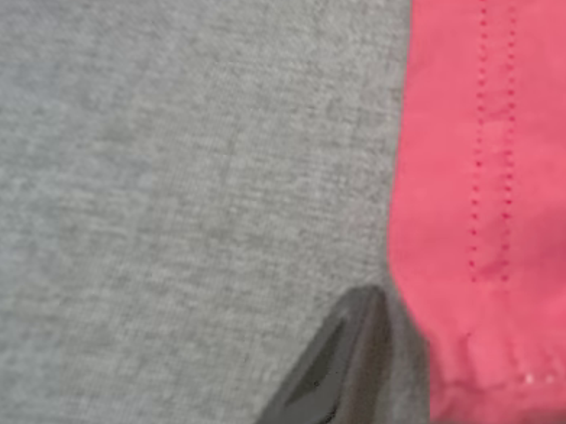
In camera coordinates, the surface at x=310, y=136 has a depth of 4.5 inches.
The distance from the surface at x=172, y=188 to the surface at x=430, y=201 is 1.5 inches.
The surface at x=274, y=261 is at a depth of 4.2 inches.
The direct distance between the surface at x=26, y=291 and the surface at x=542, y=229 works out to 2.8 inches.
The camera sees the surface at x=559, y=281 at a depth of 3.8 inches.
